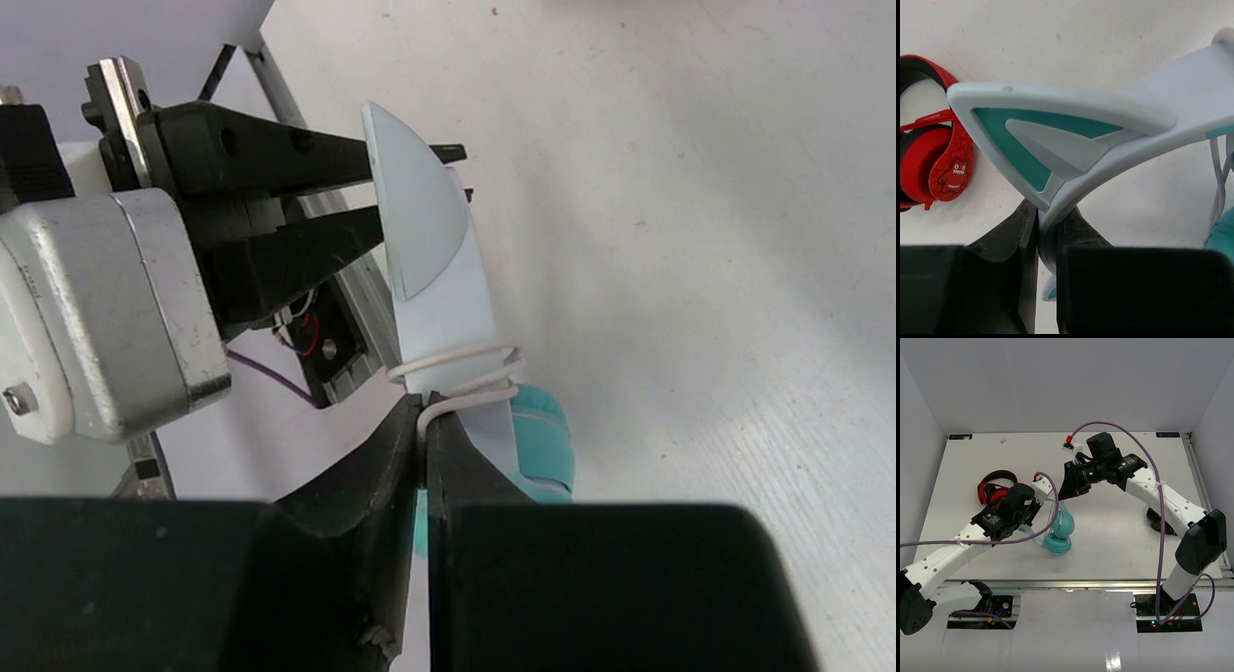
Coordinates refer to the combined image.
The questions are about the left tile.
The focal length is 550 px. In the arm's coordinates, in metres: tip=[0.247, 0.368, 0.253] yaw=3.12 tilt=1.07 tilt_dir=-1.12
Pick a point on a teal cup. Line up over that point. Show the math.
Teal cup: pixel (540, 442)
Spot straight below the gripper: (425, 405)
Offset right in the image: about 0.000 m
Offset up in the image: about -0.018 m
Image right, in the arm's axes = (cos(yaw), sin(yaw)) = (cos(3.12), sin(3.12)) = (-1.000, 0.022)
Image up, in the arm's axes = (-sin(yaw), cos(yaw)) = (-0.022, -1.000)
Move = offset right * image right + offset up * image up = 0.000 * (-1.000, 0.022) + (-0.018) * (-0.022, -1.000) = (0.000, 0.018) m
Target = tip + move = (0.247, 0.368) + (0.000, 0.018) = (0.247, 0.386) m
Distance to move = sqrt(0.000^2 + 0.018^2) = 0.018 m
Lined up before moving (within 0.02 m)? 0.018 < 0.02, so yes
